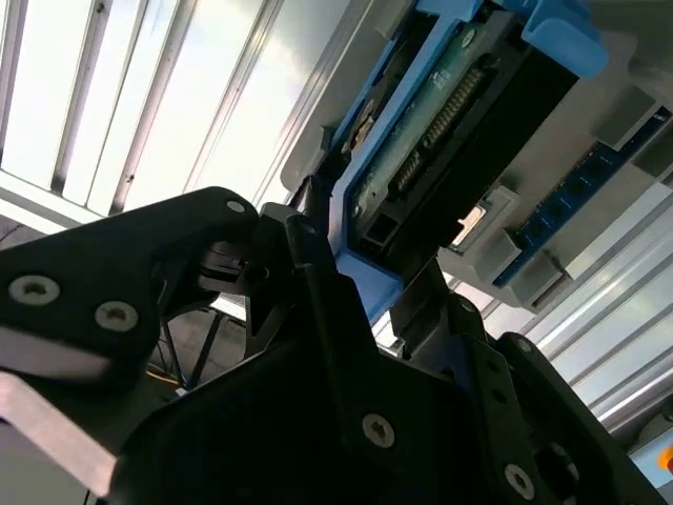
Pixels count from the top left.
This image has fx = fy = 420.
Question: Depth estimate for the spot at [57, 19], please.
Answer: 0.229m

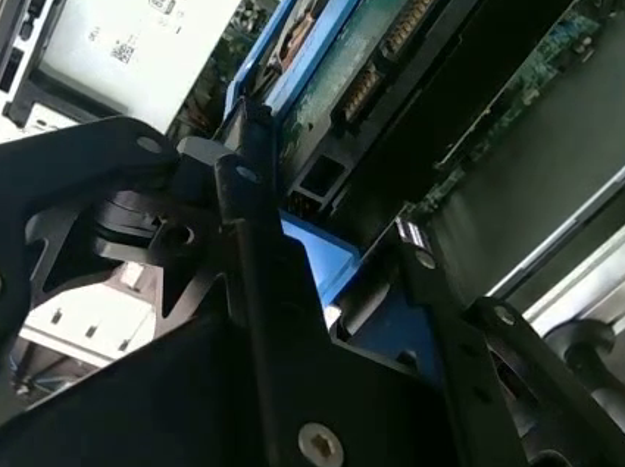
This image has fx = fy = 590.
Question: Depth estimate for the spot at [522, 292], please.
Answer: 0.387m

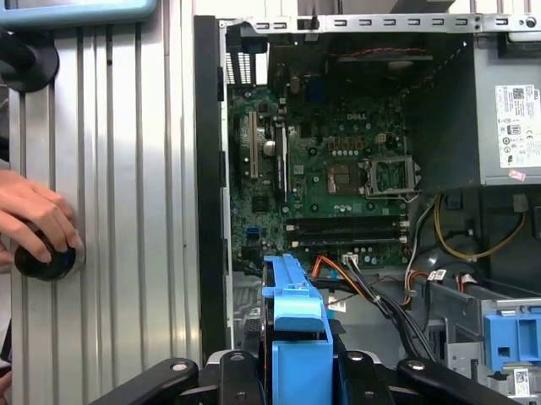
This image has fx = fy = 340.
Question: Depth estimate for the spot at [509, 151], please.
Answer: 0.308m

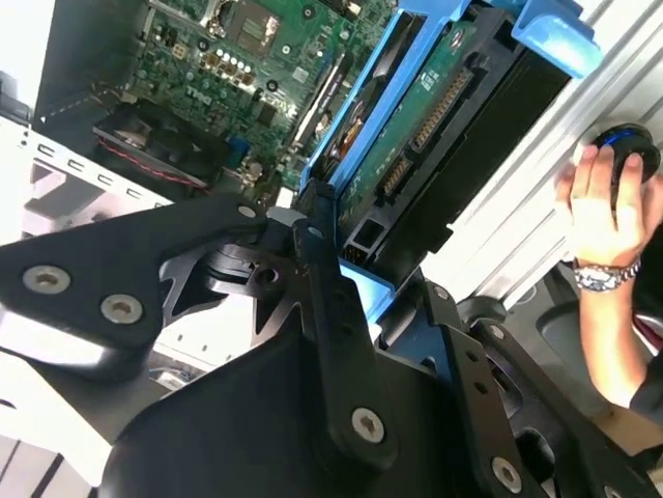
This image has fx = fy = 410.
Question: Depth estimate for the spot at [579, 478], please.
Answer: 0.079m

